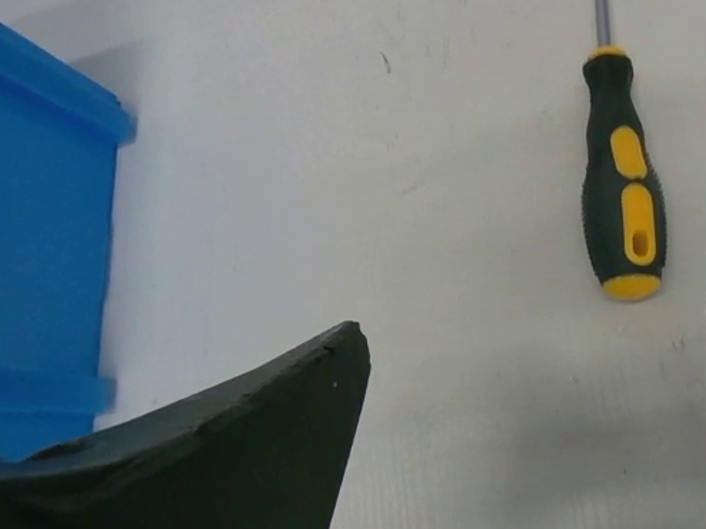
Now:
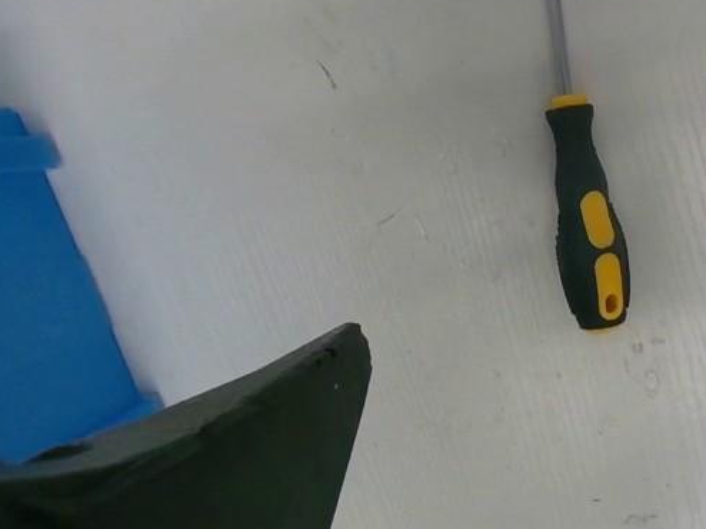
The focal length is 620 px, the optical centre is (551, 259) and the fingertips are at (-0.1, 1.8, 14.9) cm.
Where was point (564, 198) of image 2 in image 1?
[594, 138]
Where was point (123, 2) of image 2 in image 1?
[238, 15]
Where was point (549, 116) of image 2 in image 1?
[586, 70]
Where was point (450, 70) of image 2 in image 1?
[498, 53]
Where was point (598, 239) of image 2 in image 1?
[627, 169]
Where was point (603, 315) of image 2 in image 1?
[630, 257]
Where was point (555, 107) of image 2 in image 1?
[591, 59]
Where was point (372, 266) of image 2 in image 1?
[384, 237]
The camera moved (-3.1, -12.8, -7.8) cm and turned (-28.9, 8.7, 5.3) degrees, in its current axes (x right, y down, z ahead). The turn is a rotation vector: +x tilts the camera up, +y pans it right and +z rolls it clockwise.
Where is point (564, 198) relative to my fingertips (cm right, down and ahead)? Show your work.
Same point in image 1: (594, 138)
Lens distortion: small
With the camera's turn undone = (594, 138) rotated by (28.9, -8.7, -5.3) degrees = (464, -261)
Shift in y = -261 - 198 = -459 px
Pixels from centre = -261 - 259 = -520 px
Depth = (focal length * move down - pixels from centre * move ahead) / shift = (620 * (-12.8) - (-520) * (-7.8)) / (-459) = (-7936 - 4056) / (-459) = -11992 / (-459) = 26.1 cm
Right of the camera = (x - centre x) * depth / focal length = (564 - 551) * 26.1 / 620 = 0.5 cm
Down from the camera = (y - centre y) * depth / focal length = (198 - 259) * 26.1 / 620 = -2.6 cm
Offset = (right, down, depth) - fingertips = (0.5, -2.6, 26.1) - (-0.1, 1.8, 14.9) = (0.6, -4.4, 11.2) cm
Between the fingers? no
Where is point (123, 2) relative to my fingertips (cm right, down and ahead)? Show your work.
Same point in image 1: (238, 15)
Lens distortion: small
With the camera's turn undone = (238, 15) rotated by (28.9, -8.7, -5.3) degrees = (-143, -505)
Shift in y = -505 - 2 = -507 px
Pixels from centre = -505 - 259 = -764 px
Depth = (focal length * move down - pixels from centre * move ahead) / shift = (620 * (-12.8) - (-764) * (-7.8)) / (-507) = (-7936 - 5959.2) / (-507) = -13895.2 / (-507) = 27.4 cm
Right of the camera ≈ -19.1 cm
Down from the camera ≈ -11.5 cm
Offset = (right, down, depth) - fingertips = (-19.1, -11.5, 27.4) - (-0.1, 1.8, 14.9) = (-19.0, -13.3, 12.5) cm
Between the fingers? no
